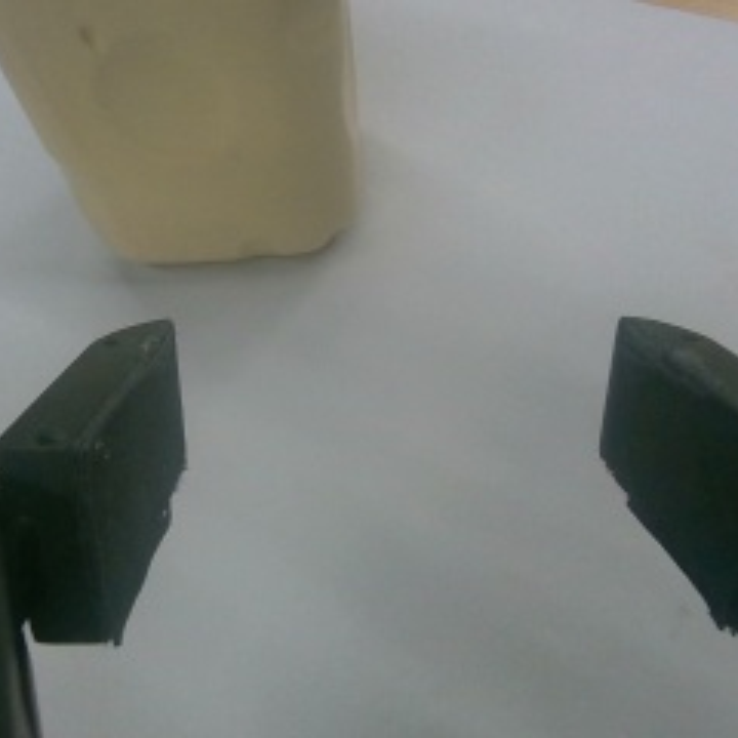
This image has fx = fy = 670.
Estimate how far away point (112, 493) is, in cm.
7.6
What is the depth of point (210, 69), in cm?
14.8
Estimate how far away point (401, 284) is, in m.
0.200
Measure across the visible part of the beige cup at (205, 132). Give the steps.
True size ≈ 8.0 cm
Edges: (38, 132), (355, 132)
Apparent size = 355 - 38 = 317 px
